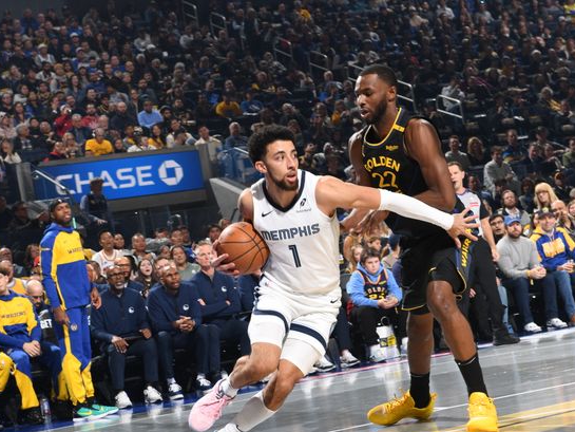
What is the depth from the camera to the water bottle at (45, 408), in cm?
1034.4
